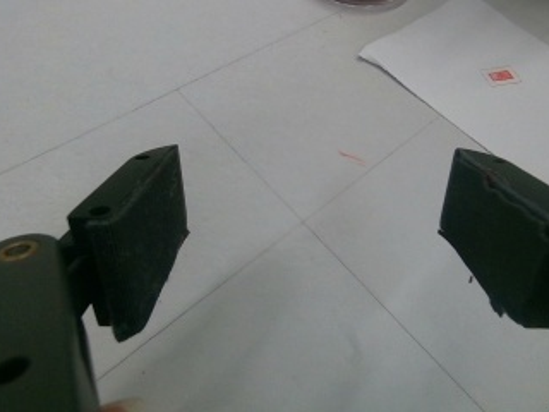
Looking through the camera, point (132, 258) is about 7 cm away.
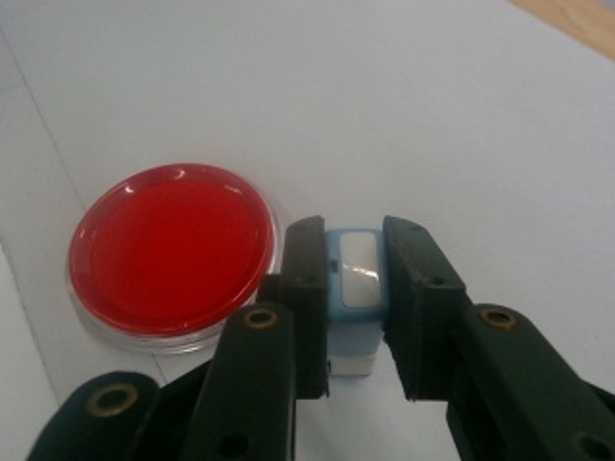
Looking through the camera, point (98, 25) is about 26 cm away.
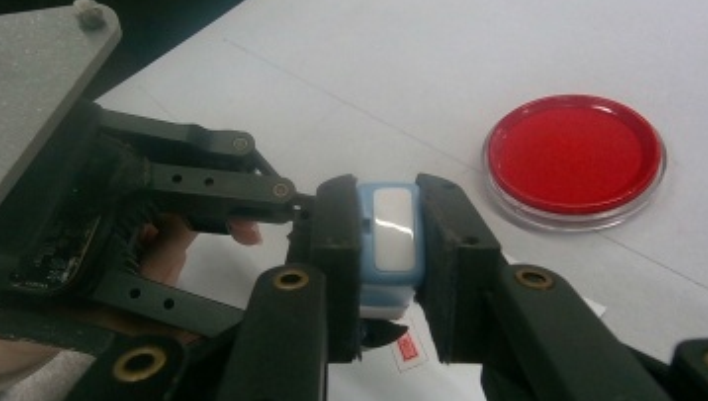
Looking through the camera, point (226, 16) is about 45 cm away.
